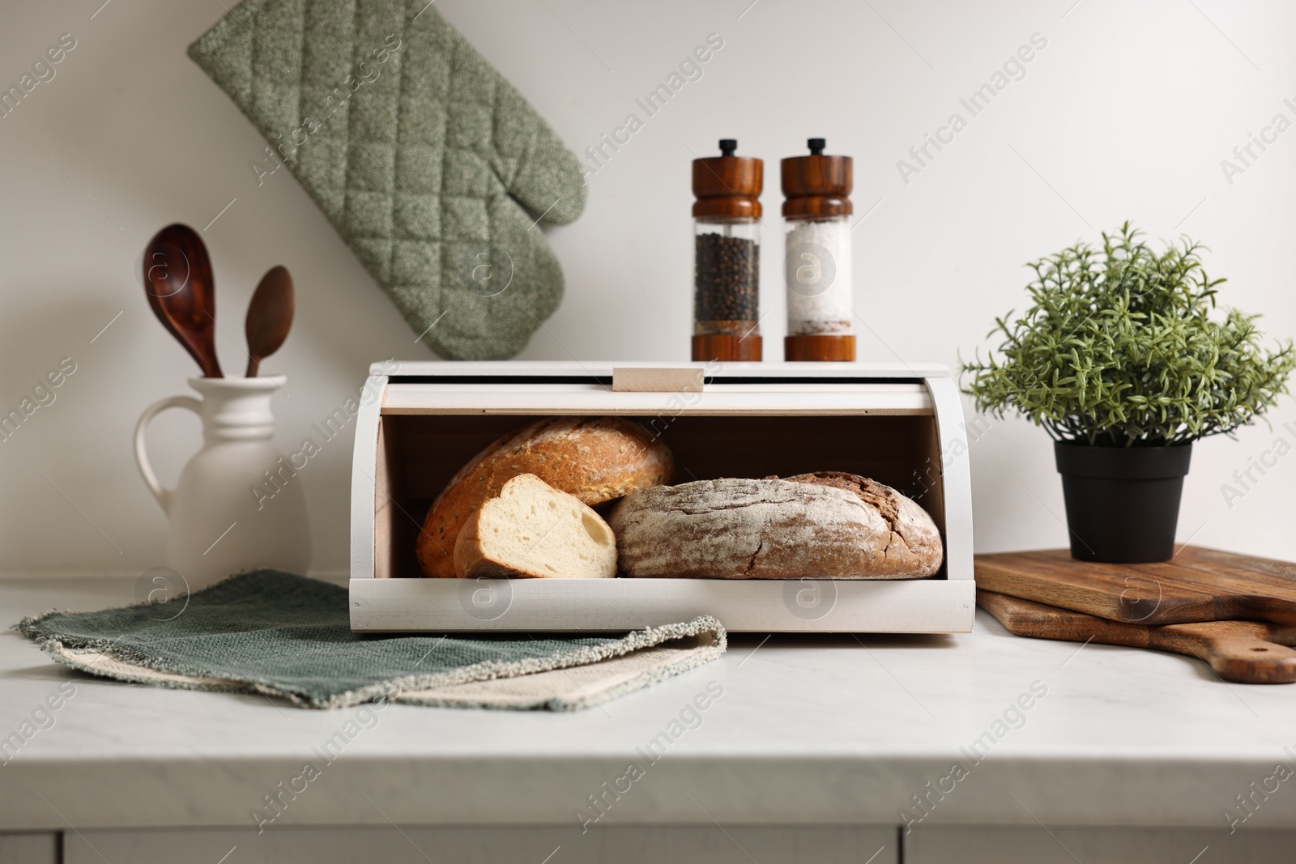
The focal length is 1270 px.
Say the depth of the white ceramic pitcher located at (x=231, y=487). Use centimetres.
Close to 93 centimetres.

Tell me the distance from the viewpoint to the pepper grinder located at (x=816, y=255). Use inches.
36 inches from the camera.

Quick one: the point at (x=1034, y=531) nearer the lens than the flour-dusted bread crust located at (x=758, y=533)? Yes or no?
No.

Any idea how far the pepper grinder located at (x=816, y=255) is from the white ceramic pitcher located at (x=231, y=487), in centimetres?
About 46 centimetres apart.

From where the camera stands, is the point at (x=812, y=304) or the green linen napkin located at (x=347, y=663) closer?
The green linen napkin located at (x=347, y=663).

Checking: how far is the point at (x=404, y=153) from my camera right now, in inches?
Somewhere near 39 inches.

